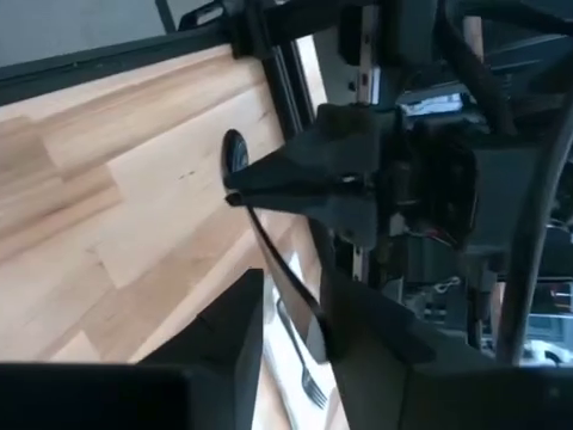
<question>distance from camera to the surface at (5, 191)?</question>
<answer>20.4 cm</answer>
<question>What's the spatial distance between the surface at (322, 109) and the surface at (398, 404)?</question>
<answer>18.5 cm</answer>
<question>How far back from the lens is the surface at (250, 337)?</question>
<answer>6.7 cm</answer>
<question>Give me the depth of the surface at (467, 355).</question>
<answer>6.3 cm</answer>
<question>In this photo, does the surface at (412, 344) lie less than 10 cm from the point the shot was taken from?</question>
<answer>Yes</answer>
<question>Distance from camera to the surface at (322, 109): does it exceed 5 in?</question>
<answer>Yes</answer>
